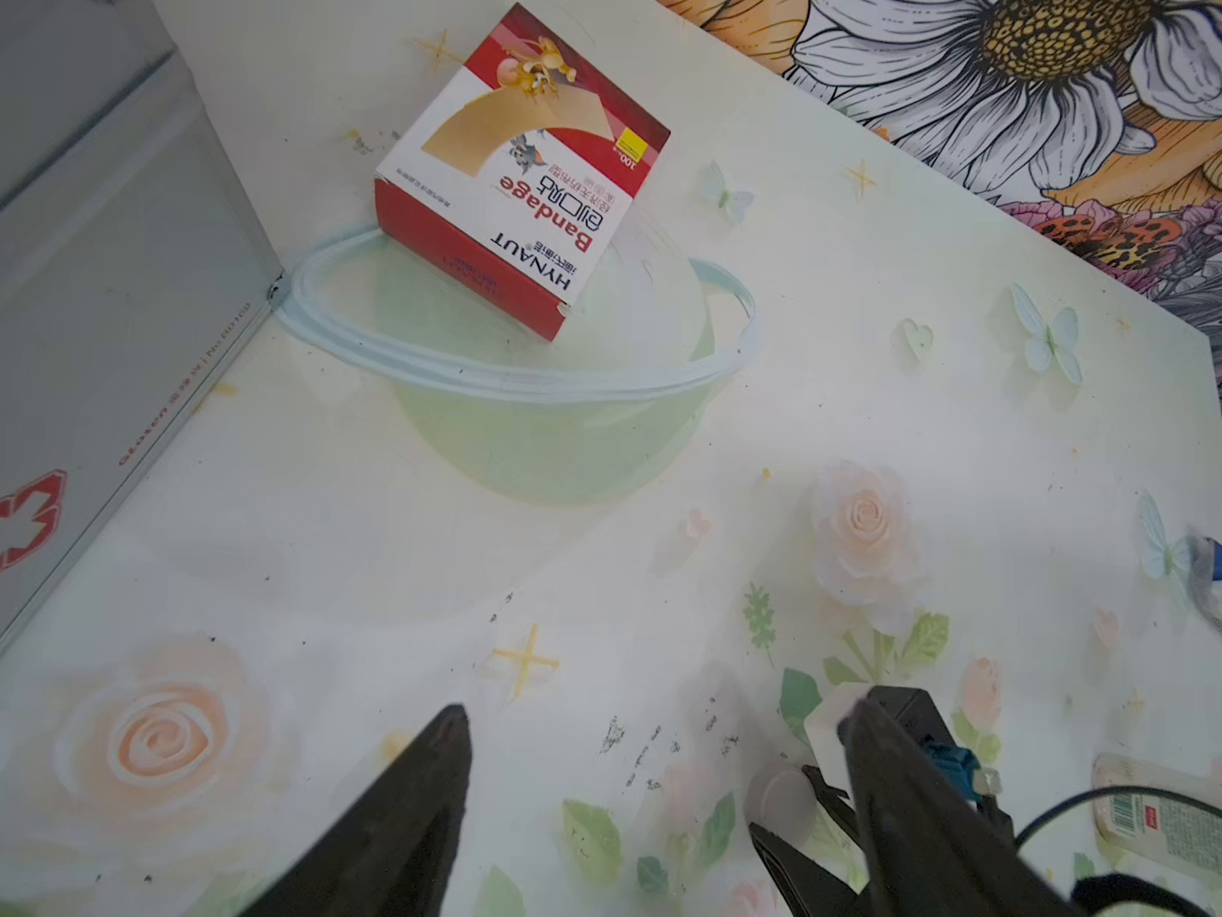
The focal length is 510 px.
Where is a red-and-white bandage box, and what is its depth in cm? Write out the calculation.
Location: (518, 183)
Edges: (450, 276), (591, 64)
Size in the image = √((591 - 450)² + (276 - 64)²) = 255 px
Physical size ≈ 13.7 cm
Distance = focal length × physical size / size in the image = 510 × 13.7 / 255 = 27.4 cm
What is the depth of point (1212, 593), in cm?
50.5
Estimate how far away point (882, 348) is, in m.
0.41
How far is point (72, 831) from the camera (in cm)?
18.6
